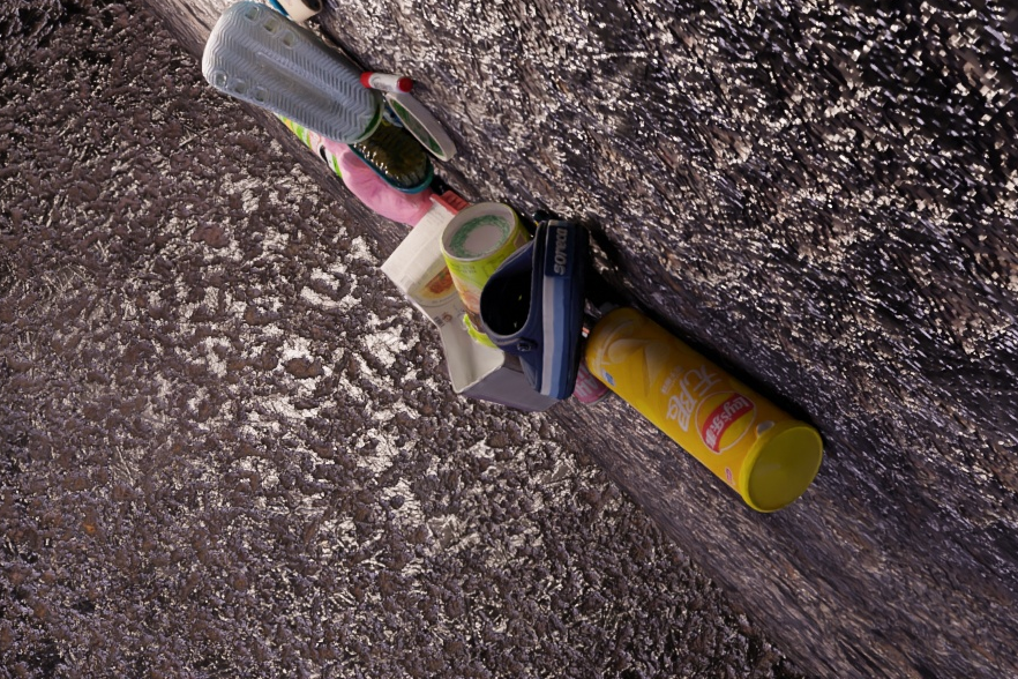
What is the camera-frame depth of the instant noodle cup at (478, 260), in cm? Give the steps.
Opposite edges: (511, 207), (468, 333)
True size across the view ~ 13.2 cm
Size in the image = sqrt((511 - 468)**2 + (333 - 207)**2) = 133 px
Focal length ~ 1060 px
Distance = focal length * true size / size in the image = 1060 * 13.2 / 133 = 105.2 cm
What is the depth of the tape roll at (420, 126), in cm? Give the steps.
Opposite edges: (391, 92), (453, 157)
True size across the view ~ 8.7 cm
Size in the image = sqrt((453 - 391)**2 + (157 - 92)**2) = 90 px
Distance = focal length * true size / size in the image = 1060 * 8.7 / 90 = 102.5 cm
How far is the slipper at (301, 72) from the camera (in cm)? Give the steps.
Opposite edges: (210, 31), (378, 116)
True size across the view ~ 20.0 cm
Size in the image = sqrt((378 - 210)**2 + (116 - 31)**2) = 188 px
Distance = focal length * true size / size in the image = 1060 * 20.0 / 188 = 112.8 cm
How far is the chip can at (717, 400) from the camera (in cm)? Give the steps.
Opposite edges: (588, 332), (812, 483)
True size across the view ~ 21.0 cm
Size in the image = sqrt((812 - 588)**2 + (483 - 332)**2) = 270 px
Distance = focal length * true size / size in the image = 1060 * 21.0 / 270 = 82.4 cm
